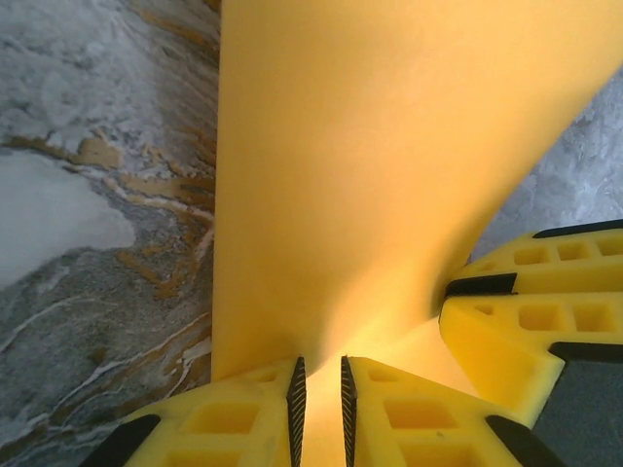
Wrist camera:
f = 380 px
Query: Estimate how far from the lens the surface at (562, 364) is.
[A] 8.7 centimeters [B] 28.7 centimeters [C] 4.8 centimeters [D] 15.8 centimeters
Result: [A] 8.7 centimeters
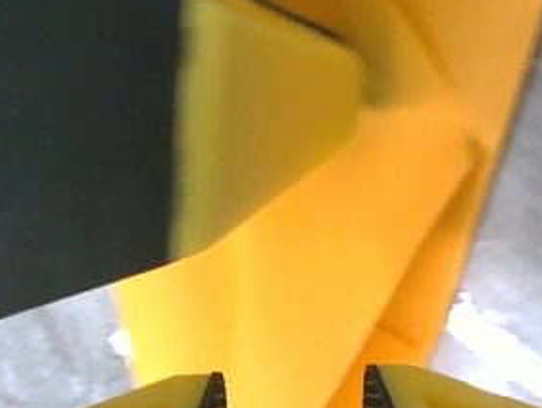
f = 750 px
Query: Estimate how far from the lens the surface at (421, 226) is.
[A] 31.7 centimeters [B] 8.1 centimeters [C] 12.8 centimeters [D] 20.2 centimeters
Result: [C] 12.8 centimeters
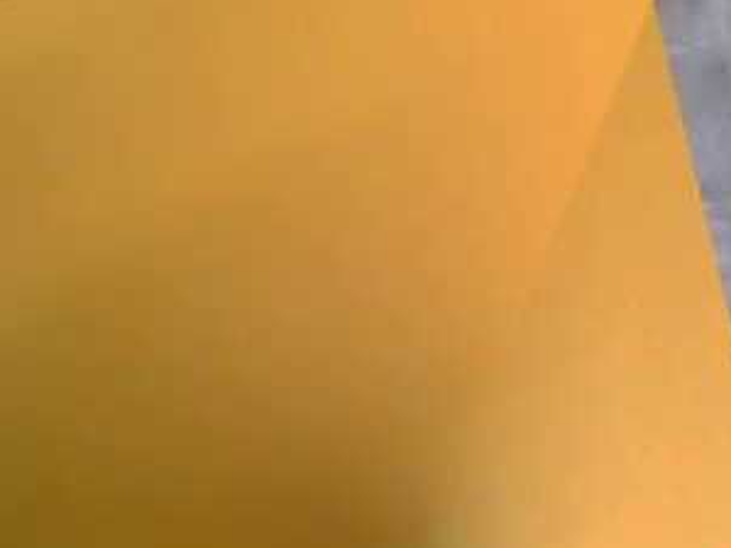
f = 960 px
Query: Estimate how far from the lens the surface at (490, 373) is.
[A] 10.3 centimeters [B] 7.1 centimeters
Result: [A] 10.3 centimeters
